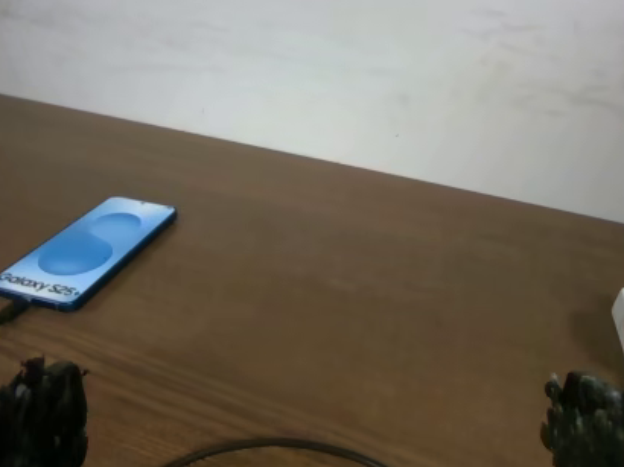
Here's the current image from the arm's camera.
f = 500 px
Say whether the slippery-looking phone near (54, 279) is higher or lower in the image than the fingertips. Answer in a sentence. The slippery-looking phone near (54, 279) is higher in the image.
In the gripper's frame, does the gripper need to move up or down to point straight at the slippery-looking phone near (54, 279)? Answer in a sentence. To aim directly at the slippery-looking phone near (54, 279), the end effector must shift, in its own frame, down.
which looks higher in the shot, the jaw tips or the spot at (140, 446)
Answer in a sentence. In the shot, the jaw tips appear higher than the spot at (140, 446).
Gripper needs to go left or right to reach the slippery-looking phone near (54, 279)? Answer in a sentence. From the hand's current position, the slippery-looking phone near (54, 279) is to the left.
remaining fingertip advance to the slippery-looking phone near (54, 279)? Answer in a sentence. Ignoring sideways offset, the slippery-looking phone near (54, 279) is ahead of the fingertips along the approach axis by 24.4cm.
